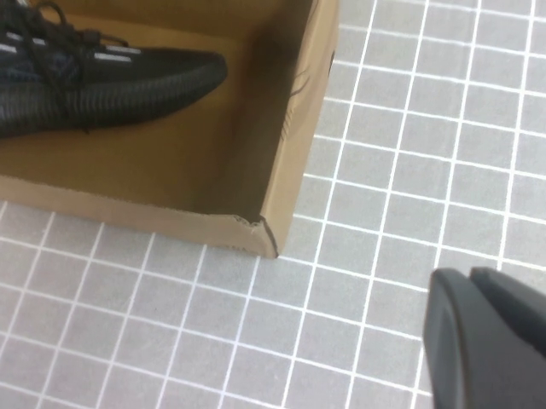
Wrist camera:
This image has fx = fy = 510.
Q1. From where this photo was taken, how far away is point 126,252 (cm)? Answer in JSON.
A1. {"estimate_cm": 45.3}

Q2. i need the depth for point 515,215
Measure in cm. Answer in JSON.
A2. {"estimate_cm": 43.1}

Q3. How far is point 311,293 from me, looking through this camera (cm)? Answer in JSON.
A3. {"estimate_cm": 42.8}

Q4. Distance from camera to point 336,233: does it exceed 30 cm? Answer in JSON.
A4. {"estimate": true}

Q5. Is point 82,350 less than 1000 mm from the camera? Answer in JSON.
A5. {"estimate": true}

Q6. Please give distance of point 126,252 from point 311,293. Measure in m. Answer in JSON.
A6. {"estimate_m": 0.166}

